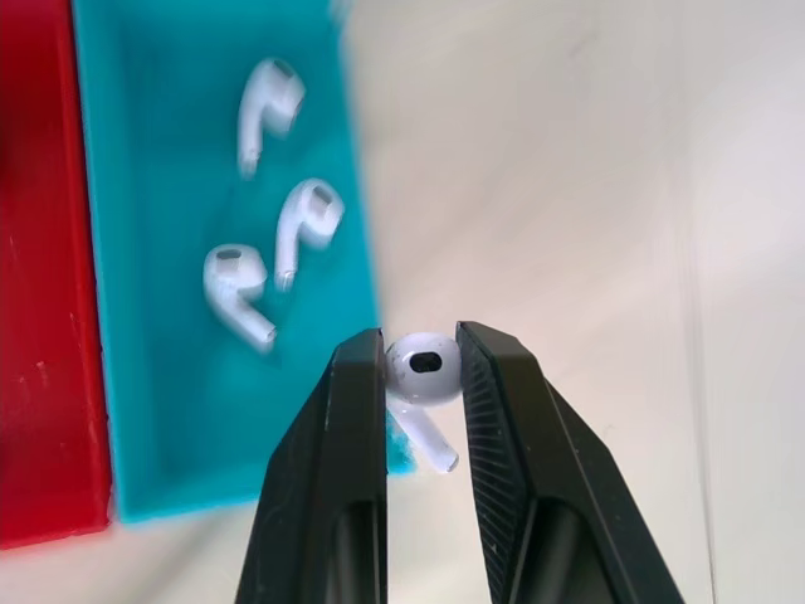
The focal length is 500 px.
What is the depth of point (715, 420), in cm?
23.2
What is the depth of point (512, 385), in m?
0.072
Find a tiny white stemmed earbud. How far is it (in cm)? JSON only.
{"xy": [274, 88], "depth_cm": 18.7}
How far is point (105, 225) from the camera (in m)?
0.154
